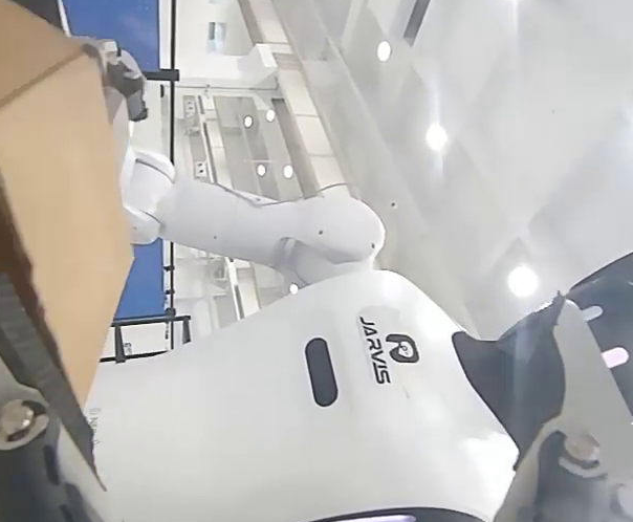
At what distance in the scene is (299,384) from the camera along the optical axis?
463 mm

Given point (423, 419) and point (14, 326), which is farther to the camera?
point (423, 419)

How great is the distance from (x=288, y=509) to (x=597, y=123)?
5015 millimetres

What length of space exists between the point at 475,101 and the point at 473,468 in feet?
17.930

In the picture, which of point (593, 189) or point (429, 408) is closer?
point (429, 408)

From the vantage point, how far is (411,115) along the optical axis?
5.999 meters

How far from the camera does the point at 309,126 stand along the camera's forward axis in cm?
671.2

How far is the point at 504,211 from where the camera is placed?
5.146 metres

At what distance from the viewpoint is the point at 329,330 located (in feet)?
1.584

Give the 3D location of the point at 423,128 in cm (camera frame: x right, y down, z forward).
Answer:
(124.5, -153.6, 590.8)

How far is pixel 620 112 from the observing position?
4.374 meters

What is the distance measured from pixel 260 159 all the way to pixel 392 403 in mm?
6362

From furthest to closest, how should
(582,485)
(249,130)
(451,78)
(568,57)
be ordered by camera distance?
1. (249,130)
2. (451,78)
3. (568,57)
4. (582,485)

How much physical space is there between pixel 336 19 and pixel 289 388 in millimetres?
7013

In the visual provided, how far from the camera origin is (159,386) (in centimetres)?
47.9

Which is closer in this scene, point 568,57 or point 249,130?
point 568,57

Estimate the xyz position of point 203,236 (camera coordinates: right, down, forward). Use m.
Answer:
(-0.137, -0.030, 0.609)

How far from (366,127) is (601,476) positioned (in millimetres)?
6495

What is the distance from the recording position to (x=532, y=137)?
496.7cm

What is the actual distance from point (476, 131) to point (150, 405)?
5480mm

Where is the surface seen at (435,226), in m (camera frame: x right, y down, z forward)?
(1.360, -0.387, 5.805)

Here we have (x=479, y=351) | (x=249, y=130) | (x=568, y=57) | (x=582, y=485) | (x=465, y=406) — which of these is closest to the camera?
(x=582, y=485)

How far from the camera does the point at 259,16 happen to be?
698.0 centimetres
